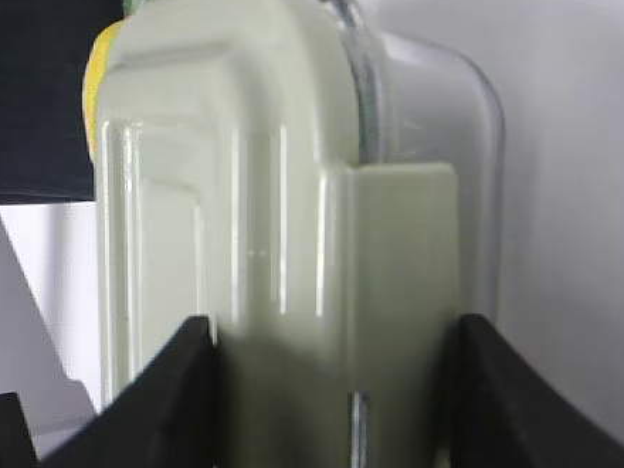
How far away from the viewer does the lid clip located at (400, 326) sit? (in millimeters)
Roughly 97 mm.
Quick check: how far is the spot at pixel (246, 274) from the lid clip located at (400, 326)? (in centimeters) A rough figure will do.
Roughly 2 cm in a straight line.
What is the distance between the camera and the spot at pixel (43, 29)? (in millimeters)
Maybe 307 mm.
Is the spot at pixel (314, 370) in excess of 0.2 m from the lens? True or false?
False.
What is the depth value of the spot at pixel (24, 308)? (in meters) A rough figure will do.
Roughly 0.93 m from the viewpoint.
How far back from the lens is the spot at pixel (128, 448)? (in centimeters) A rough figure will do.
Somewhere near 8 cm.
